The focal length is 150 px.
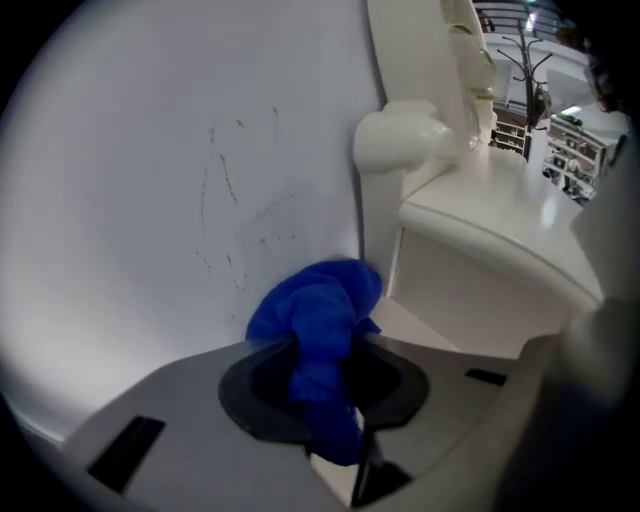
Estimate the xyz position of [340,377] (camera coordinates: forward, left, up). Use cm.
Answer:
(6.9, -1.1, -6.7)

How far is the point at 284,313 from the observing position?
3.56 inches

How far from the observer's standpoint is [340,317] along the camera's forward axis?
0.084 metres

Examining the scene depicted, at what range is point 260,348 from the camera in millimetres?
67

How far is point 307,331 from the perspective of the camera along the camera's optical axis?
0.261ft

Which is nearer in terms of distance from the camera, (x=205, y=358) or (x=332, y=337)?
(x=205, y=358)

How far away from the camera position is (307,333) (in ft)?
0.260

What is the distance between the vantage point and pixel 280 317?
0.090 m

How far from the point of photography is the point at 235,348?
64 millimetres

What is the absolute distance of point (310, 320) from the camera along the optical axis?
0.081 m

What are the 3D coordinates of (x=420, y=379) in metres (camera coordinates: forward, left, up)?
(0.043, -0.039, -0.049)

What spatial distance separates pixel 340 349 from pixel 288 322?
0.115 feet

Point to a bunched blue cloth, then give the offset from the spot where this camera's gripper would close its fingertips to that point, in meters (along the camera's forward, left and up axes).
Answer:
(318, 318), offset (-0.029, 0.009, 0.018)

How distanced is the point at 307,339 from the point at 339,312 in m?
0.024

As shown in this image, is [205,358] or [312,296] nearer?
[205,358]

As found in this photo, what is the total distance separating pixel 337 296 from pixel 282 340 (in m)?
0.042

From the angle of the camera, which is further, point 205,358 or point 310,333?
point 310,333
